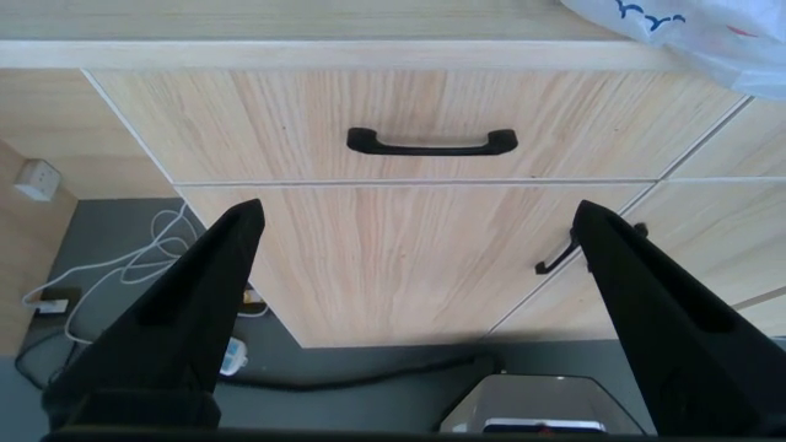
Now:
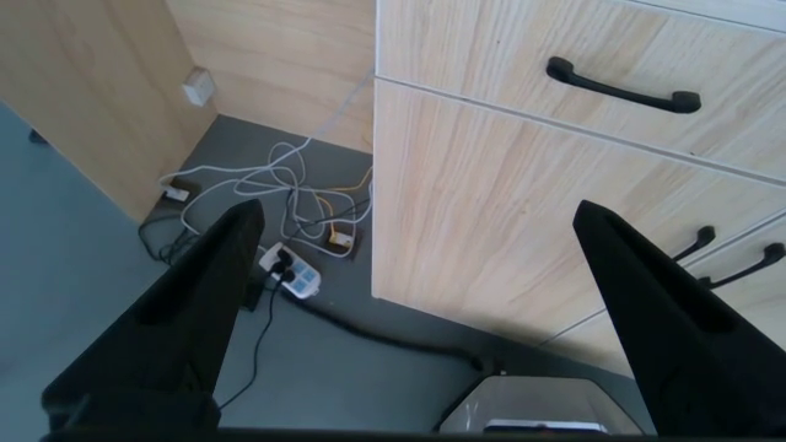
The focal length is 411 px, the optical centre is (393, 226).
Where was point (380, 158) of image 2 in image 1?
hidden
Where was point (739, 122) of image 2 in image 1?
[562, 143]
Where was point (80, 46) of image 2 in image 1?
out of view
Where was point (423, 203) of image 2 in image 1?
[300, 271]
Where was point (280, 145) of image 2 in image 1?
[161, 214]
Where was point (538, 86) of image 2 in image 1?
[351, 156]
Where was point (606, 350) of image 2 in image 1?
[539, 328]
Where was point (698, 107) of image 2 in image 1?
[515, 144]
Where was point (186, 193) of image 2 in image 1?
[64, 302]
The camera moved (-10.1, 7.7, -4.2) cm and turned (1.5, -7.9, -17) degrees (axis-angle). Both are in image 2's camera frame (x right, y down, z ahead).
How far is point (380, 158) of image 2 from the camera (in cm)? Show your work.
Same point in image 1: hidden, so can't triangulate
Depth by eye: about 51.3 cm
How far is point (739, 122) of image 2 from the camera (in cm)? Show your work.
Same point in image 1: (562, 143)
Lens distortion: small
Without the rotation = (562, 143) rotated by (-1.5, 7.9, 17) degrees = (648, 214)
Shift in y = 214 - 122 = 92 px
Pixels from centre = 214 - 226 = -12 px
Depth = (focal length * move down - pixels from centre * move ahead) / shift = (411 * 7.7 - (-12) * (-4.2)) / 92 = (3164.7 - 50.4) / 92 = 3114.3 / 92 = 33.9 cm
